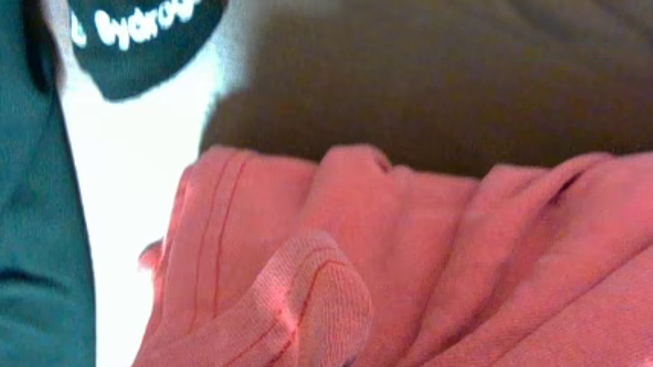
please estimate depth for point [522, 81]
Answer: 0.229 metres
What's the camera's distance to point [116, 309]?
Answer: 0.258 metres
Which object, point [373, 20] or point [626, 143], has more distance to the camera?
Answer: Point [626, 143]
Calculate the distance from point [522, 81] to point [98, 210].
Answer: 0.207 metres
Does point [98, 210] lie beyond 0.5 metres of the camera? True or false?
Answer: False
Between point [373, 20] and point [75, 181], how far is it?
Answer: 0.152 metres
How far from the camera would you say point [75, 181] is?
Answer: 0.229 metres
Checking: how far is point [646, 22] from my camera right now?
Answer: 0.223 metres
